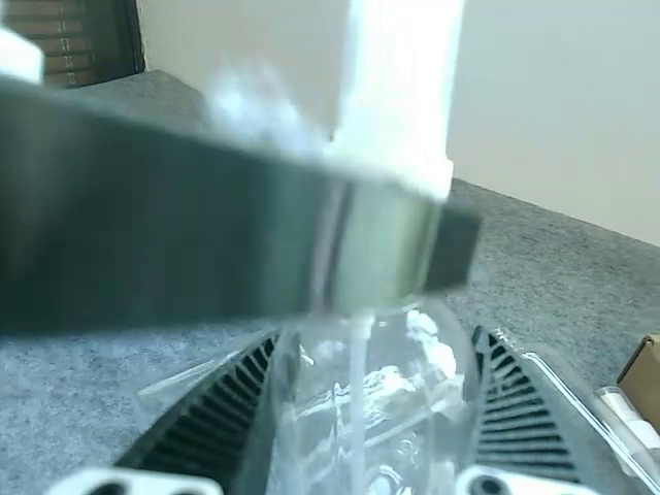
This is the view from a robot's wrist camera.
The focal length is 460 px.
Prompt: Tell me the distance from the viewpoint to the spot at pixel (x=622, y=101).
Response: 38.3 cm

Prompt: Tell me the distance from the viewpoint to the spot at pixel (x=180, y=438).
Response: 8.3 cm

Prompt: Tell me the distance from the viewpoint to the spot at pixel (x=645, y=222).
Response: 40.7 cm

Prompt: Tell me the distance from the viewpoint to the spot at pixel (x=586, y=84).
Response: 39.4 cm

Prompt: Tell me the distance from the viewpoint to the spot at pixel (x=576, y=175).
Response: 42.5 cm

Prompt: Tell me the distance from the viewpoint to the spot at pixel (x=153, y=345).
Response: 27.4 cm

